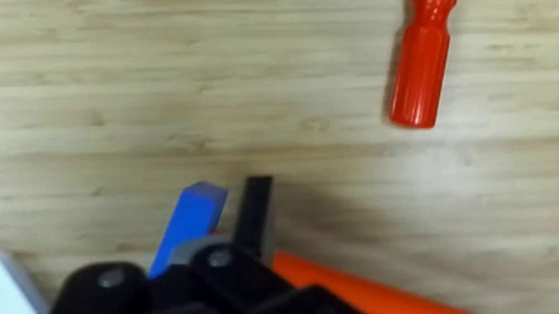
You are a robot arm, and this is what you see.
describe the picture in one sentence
A wrist-camera view of a light wood-grain surface with a red handle at the upper right, and a black gripper at the bottom near a blue bar-shaped piece and an orange-red elongated object.

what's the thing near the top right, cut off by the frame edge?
a red screwdriver-style handle

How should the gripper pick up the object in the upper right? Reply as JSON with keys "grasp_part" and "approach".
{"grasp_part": "thick part of the red handle", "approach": "come down from above with the jaws closing across the handle's narrow width"}

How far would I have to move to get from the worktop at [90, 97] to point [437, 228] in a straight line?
around 200 millimetres

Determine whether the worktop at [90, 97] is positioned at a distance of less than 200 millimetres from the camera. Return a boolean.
false

